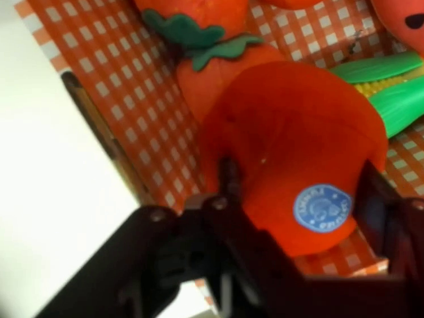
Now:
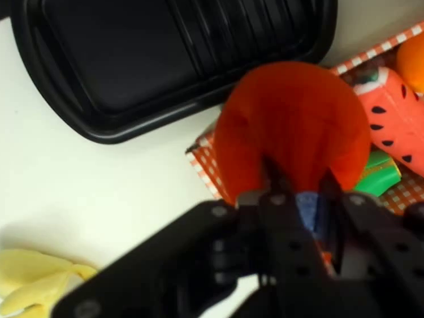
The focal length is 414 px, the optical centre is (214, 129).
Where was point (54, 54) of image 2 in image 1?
out of view
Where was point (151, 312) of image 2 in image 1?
on the gripper
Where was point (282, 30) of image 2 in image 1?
out of view
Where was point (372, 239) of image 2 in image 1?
on the gripper
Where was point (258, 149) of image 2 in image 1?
moved
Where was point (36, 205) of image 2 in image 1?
out of view
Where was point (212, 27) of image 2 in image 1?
out of view
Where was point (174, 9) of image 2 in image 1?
out of view
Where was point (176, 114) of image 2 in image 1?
out of view
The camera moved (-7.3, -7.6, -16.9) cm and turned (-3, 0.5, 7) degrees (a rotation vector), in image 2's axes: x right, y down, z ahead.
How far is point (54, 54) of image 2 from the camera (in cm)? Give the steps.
Match in image 1: out of view, so can't triangulate
Estimated depth ≈ 35.7 cm
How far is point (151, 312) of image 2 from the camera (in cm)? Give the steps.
Match in image 1: it moves with the camera, so can't triangulate
Estimated depth ≈ 8.6 cm
